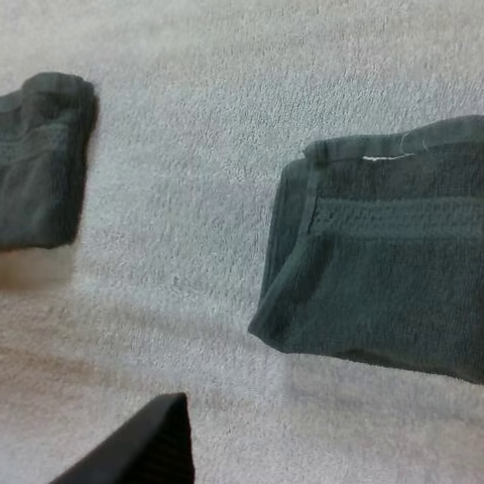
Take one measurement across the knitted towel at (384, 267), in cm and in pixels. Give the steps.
Physical span ≈ 13.8 cm
Endpoints: (369, 362), (406, 132)
Span in pixels = √((406 - 369)² + (362 - 132)²) = 233 px
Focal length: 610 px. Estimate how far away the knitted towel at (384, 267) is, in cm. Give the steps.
Distance = focal length × physical span / span in pixels = 610 × 13.8 / 233 = 36.1 cm
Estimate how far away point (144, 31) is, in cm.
52.1
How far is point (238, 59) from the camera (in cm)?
46.5
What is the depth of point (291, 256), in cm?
38.4
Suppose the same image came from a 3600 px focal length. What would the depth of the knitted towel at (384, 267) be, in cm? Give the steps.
Distance = focal length × physical span / span in pixels = 3600 × 13.8 / 233 = 213.2 cm
